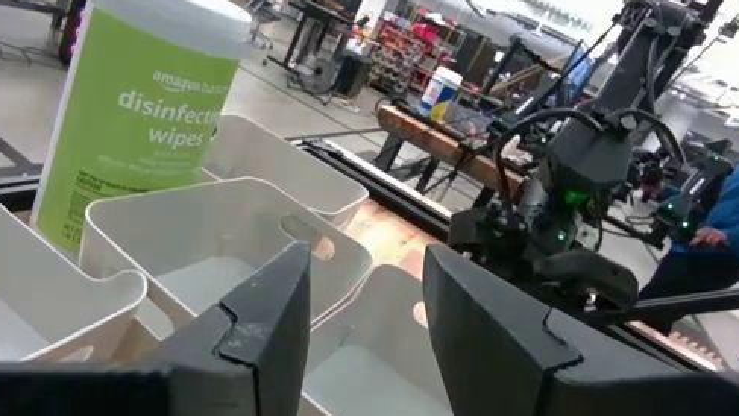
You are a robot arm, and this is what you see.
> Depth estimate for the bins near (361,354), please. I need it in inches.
~16.3 in
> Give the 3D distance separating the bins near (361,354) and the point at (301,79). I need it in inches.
~187.3 in
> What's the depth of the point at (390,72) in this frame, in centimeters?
~501.2 cm
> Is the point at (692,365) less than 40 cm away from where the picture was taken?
No
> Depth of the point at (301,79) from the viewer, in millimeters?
~4900 mm
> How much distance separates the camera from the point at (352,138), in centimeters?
~390.5 cm
